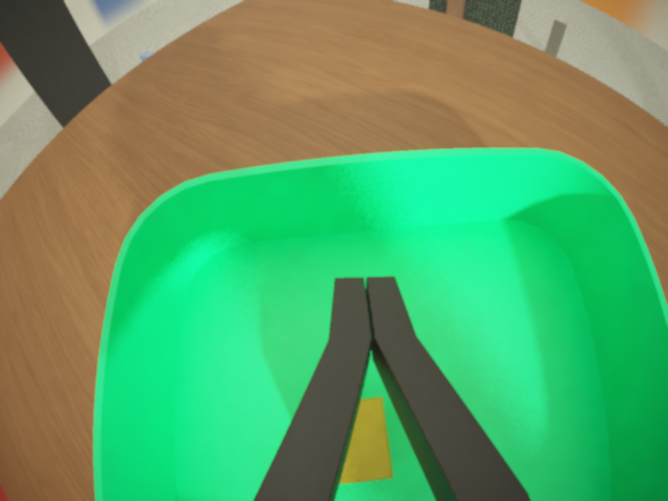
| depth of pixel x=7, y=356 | 7.2 inches |
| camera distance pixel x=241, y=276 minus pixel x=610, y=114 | -2.0 inches |
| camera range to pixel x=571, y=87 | 10.5 inches |
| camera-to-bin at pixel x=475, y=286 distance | 7.0 inches |
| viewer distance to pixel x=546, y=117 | 9.6 inches |
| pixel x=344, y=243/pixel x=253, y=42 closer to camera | pixel x=344, y=243 |
